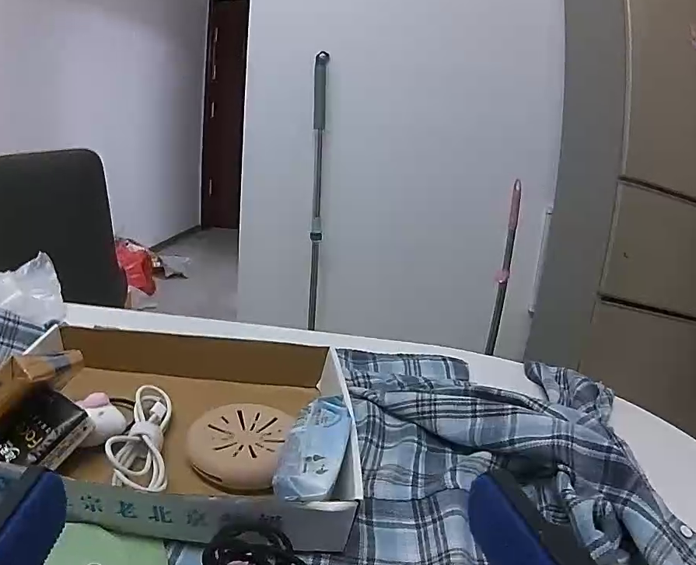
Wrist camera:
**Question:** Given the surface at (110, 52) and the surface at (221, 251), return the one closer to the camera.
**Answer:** The surface at (110, 52).

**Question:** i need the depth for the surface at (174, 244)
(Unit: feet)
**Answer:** 12.3 feet.

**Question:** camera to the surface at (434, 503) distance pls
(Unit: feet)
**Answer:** 0.9 feet.

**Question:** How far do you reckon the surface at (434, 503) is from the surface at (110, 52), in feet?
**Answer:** 10.1 feet.

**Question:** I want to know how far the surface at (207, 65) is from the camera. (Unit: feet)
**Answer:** 12.6 feet.

